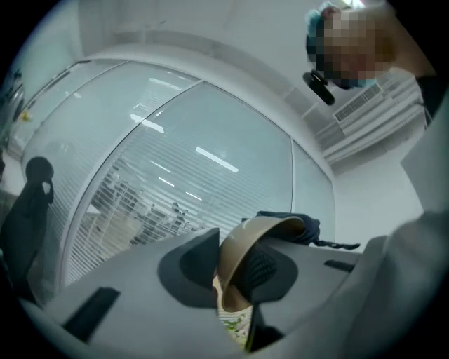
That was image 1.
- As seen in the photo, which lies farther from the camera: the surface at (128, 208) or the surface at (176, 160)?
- the surface at (176, 160)
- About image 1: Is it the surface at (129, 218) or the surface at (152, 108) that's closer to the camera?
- the surface at (129, 218)
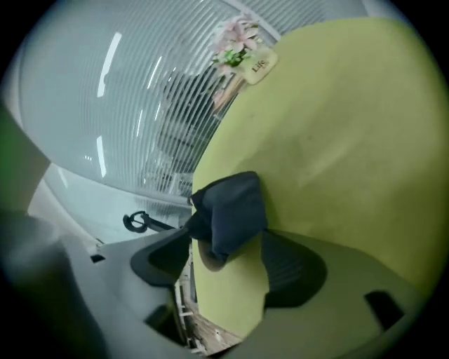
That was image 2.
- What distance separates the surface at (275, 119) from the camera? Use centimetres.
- roughly 16.9 cm
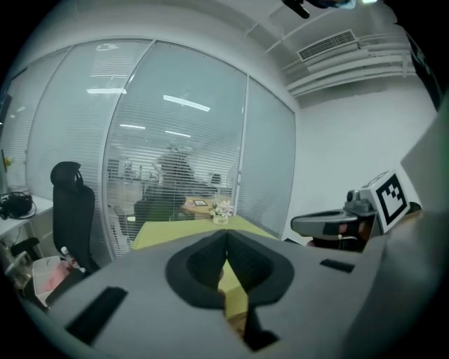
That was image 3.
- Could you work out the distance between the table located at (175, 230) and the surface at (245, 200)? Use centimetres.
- roughly 66.8 cm
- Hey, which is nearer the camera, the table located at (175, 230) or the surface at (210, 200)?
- the table located at (175, 230)
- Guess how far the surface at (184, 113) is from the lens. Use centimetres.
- roughly 68.7 cm
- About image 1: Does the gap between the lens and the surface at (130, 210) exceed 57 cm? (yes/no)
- no
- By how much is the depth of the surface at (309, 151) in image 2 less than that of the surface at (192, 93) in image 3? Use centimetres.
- 58.3 cm
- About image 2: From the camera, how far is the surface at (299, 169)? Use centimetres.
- roughly 11.8 cm
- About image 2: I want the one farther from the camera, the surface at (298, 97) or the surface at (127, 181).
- the surface at (127, 181)
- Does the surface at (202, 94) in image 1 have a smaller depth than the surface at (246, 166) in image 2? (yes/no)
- no
